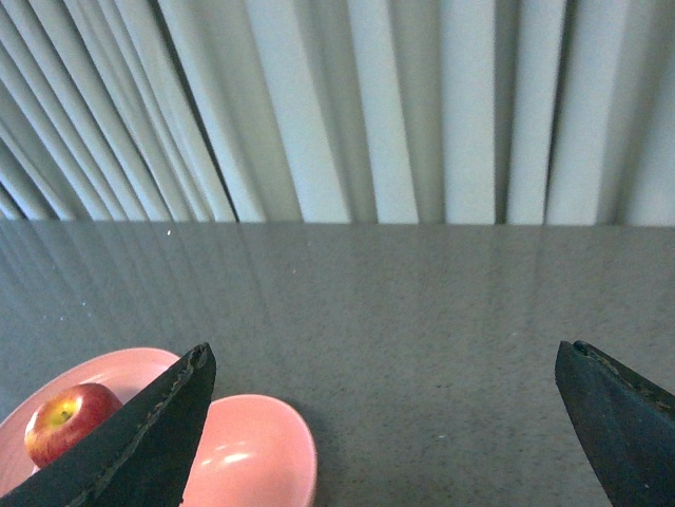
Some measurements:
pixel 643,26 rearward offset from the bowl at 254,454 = 0.09 m
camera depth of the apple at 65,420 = 0.35 m
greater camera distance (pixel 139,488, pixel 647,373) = Pixel 647,373
